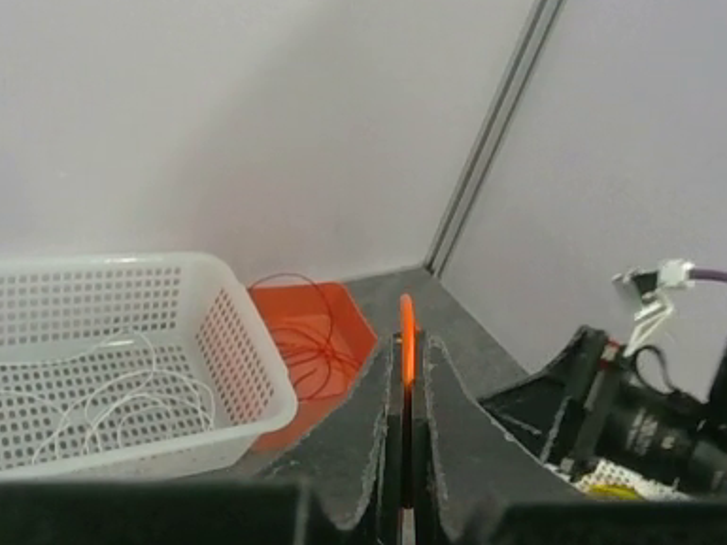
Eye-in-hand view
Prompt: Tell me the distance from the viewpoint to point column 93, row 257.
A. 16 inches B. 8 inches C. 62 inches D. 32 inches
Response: D

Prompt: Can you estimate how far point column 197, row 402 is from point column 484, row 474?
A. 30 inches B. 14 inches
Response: A

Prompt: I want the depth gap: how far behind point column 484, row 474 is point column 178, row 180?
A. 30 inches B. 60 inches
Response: A

